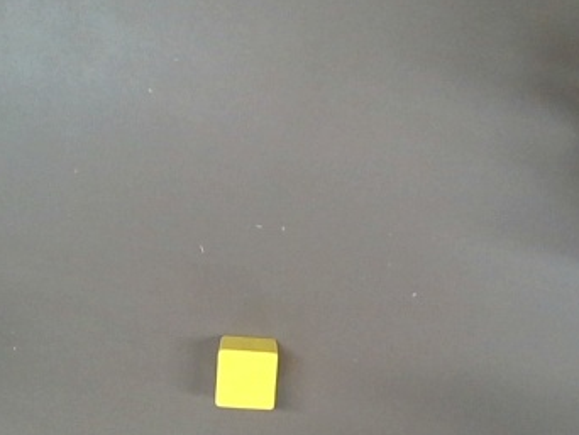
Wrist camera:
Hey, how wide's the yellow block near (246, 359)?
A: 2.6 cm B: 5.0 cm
B

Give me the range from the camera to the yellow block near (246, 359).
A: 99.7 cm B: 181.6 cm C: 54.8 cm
C

